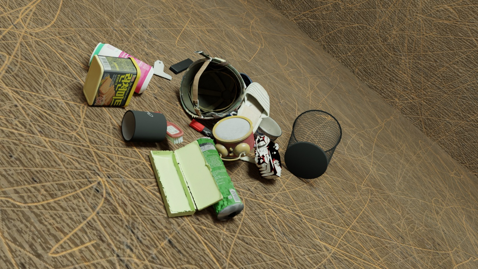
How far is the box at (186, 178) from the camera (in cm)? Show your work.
Edges: (167, 150), (188, 215)
Real size across the line of sight ≈ 16.6 cm
Apparent size = √((188 - 167)² + (215 - 150)²) = 68 px
Focal length ≈ 340 px
Depth = focal length · real size / apparent size = 340 · 16.6 / 68 = 83.0 cm
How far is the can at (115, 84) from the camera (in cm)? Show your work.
Edges: (84, 81), (138, 81)
Real size across the line of sight ≈ 13.8 cm
Apparent size = 138 - 84 = 54 px
Depth = focal length · real size / apparent size = 340 · 13.8 / 54 = 86.9 cm
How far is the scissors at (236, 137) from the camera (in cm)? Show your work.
Edges: (212, 134), (253, 134)
Real size across the line of sight ≈ 13.4 cm
Apparent size = 253 - 212 = 41 px
Depth = focal length · real size / apparent size = 340 · 13.4 / 41 = 111.1 cm
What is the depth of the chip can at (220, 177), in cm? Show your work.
Edges: (203, 137), (232, 217)
Real size across the line of sight ≈ 22.0 cm
Apparent size = √((232 - 203)² + (217 - 137)²) = 85 px
Depth = focal length · real size / apparent size = 340 · 22.0 / 85 = 88.0 cm
